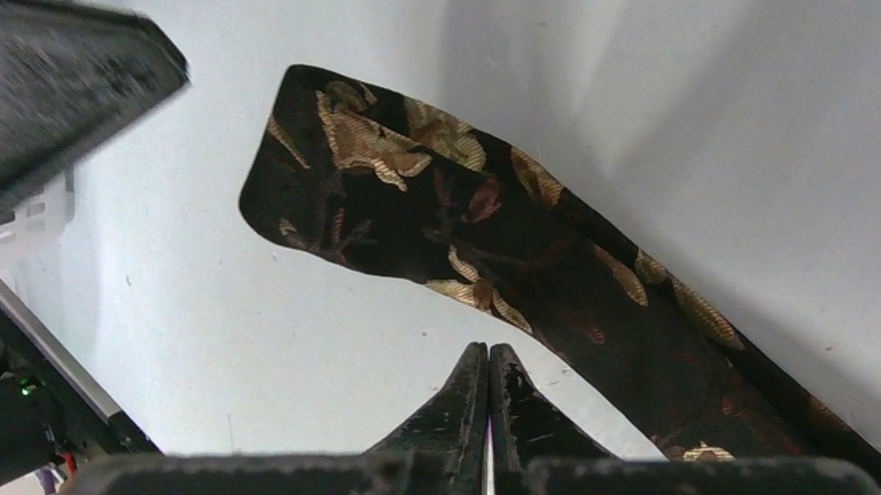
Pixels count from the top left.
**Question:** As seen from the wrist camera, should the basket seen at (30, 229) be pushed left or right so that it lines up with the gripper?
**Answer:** right

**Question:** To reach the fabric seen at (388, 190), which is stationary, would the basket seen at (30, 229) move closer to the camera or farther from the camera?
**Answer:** closer

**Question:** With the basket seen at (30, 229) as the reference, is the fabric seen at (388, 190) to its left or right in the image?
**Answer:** right

